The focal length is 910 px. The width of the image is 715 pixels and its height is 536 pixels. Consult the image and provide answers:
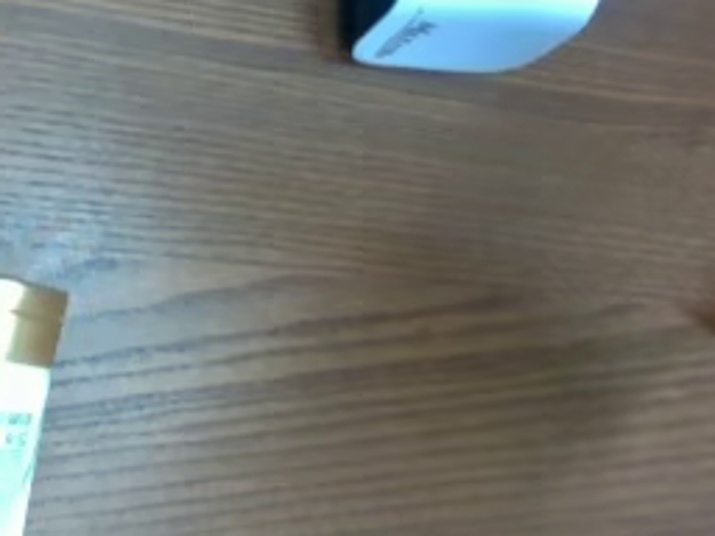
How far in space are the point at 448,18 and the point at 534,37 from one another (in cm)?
4.4

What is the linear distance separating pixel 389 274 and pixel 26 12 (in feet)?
0.60

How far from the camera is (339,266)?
384mm

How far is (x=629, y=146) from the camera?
468mm

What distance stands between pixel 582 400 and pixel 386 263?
4.75 inches

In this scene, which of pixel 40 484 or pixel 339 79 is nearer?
pixel 40 484

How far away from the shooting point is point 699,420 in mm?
481

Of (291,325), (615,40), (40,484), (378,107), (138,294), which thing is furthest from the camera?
(615,40)

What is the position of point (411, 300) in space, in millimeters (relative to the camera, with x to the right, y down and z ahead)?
(21, 14, 401)

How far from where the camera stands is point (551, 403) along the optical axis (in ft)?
1.43

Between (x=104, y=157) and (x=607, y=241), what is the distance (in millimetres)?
246

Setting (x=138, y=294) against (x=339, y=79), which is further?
(x=339, y=79)

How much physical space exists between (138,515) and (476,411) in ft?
0.52

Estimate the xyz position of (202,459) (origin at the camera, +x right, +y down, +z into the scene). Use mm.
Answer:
(-61, 75, 349)

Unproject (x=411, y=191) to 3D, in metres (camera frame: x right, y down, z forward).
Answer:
(0.022, -0.033, 0.404)

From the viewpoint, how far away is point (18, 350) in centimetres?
27.9

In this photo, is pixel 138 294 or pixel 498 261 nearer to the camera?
pixel 138 294

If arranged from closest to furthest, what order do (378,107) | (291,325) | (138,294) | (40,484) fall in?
(40,484) → (138,294) → (291,325) → (378,107)

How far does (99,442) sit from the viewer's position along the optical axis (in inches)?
12.94

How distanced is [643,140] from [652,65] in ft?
0.13

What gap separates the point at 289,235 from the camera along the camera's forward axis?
0.37m

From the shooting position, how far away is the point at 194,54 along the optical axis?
35.7cm

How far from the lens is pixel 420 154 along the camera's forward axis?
408 mm
